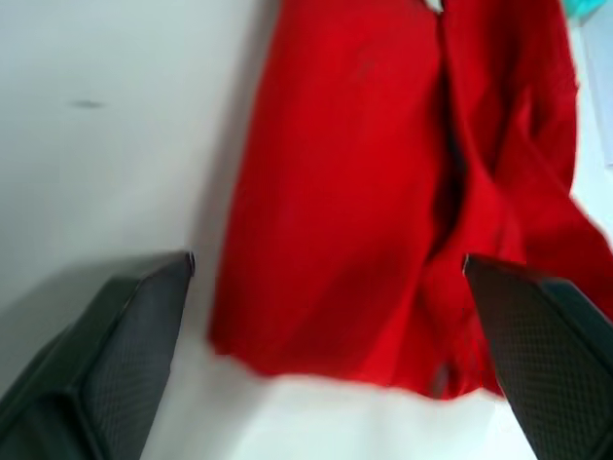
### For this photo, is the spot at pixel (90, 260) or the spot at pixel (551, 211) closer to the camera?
The spot at pixel (90, 260)

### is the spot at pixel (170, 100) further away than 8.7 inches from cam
No

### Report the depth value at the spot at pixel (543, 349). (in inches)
2.7 inches

